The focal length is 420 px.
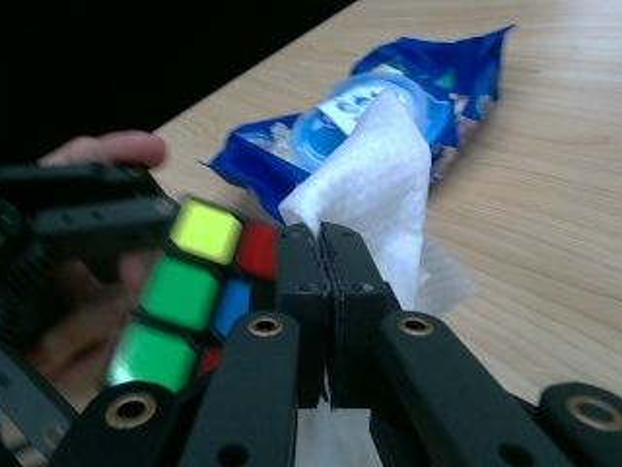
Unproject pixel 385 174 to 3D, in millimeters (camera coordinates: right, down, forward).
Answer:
(19, -15, 111)

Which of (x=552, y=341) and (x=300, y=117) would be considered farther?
(x=300, y=117)

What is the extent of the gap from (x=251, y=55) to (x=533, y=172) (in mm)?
674

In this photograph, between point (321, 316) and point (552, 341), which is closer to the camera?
point (321, 316)

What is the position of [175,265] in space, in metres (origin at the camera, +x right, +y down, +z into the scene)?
(-0.037, 0.009, 0.112)

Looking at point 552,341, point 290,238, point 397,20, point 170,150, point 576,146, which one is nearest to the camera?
point 290,238

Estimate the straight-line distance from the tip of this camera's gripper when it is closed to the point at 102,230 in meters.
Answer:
0.077

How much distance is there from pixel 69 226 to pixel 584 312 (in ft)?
0.656

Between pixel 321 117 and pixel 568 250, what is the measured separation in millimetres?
160

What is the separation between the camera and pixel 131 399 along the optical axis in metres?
0.052

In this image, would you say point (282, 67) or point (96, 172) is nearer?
point (96, 172)

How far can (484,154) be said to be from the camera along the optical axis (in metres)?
0.267

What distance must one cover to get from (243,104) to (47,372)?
344 mm

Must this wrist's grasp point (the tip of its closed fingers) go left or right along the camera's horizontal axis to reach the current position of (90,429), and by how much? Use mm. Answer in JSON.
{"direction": "left", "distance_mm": 26}

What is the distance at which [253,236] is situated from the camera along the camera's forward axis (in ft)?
0.422

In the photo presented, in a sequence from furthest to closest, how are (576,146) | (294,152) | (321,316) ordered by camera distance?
(294,152) → (576,146) → (321,316)

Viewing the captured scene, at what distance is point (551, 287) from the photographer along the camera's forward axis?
19.2 centimetres

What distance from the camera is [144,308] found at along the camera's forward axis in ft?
0.341

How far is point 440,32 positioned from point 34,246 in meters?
0.403

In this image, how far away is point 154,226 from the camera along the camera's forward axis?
0.469ft

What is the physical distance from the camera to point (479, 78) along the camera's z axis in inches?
10.58

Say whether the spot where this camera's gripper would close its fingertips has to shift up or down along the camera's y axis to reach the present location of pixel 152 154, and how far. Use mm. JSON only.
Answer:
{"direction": "up", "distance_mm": 40}

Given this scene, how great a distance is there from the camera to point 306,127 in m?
0.293

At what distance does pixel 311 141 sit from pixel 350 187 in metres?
0.184

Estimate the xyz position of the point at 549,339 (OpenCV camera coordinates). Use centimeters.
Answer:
(9.4, 4.2, 17.5)

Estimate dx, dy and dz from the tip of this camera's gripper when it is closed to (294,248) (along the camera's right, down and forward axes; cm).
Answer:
(-0.4, -0.3, -1.7)

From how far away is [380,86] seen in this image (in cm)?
30.1
